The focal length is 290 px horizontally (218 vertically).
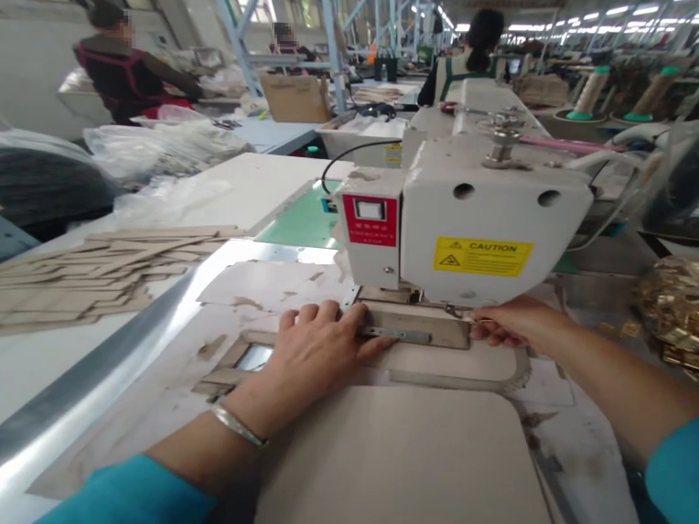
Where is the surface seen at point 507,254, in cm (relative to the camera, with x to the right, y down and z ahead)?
(10.8, -0.6, 18.2)

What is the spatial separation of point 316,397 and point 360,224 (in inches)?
7.74

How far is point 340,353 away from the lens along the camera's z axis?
0.280m

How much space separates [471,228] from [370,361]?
225mm

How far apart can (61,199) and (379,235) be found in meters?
0.897

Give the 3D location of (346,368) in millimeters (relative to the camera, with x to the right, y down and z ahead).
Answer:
(0, 133, 279)

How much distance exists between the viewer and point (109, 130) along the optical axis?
3.648ft

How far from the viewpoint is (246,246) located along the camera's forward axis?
21.66 inches

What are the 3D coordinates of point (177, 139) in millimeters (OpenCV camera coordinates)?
(-509, -497, 999)

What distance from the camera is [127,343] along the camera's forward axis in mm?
439

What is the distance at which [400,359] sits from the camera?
31.6cm

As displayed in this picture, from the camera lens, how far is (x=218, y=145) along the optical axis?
1074 millimetres

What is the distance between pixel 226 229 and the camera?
2.061 ft

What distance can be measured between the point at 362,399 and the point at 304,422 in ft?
0.172

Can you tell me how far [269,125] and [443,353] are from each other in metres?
1.813

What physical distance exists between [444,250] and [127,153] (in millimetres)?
1045

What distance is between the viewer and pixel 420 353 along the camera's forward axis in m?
0.316

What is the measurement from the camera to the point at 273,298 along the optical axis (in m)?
0.420
